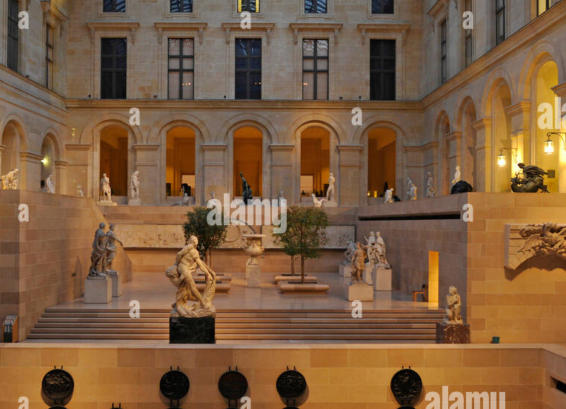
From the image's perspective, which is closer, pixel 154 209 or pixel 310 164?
pixel 154 209

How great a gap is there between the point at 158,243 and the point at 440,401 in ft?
56.0

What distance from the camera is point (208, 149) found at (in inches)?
1337

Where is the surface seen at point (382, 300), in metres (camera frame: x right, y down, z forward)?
(2.95, 2.87, 17.86)

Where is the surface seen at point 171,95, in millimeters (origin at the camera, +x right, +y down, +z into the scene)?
(-6391, -6154, 34344)

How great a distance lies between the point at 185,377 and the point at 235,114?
992 inches

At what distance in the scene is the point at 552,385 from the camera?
35.6 feet

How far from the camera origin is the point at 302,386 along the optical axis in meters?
10.5

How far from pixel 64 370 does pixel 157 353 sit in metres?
1.70

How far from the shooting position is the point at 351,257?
1966 cm

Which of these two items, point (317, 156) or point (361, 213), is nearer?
point (361, 213)

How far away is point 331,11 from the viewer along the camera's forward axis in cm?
3510

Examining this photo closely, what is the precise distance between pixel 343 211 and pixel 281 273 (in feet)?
14.0

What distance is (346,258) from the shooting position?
21608 millimetres

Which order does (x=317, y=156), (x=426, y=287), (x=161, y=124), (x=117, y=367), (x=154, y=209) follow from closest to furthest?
1. (x=117, y=367)
2. (x=426, y=287)
3. (x=154, y=209)
4. (x=161, y=124)
5. (x=317, y=156)

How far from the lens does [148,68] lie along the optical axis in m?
34.1

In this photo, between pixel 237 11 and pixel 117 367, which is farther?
pixel 237 11

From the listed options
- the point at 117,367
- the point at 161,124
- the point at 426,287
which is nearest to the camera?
the point at 117,367

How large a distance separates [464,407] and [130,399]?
604 cm

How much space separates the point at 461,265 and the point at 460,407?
4149mm

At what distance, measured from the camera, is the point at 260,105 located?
34.3m

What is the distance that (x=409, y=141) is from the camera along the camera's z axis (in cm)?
3434

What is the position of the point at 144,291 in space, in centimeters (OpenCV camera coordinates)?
(-454, 284, 1916)
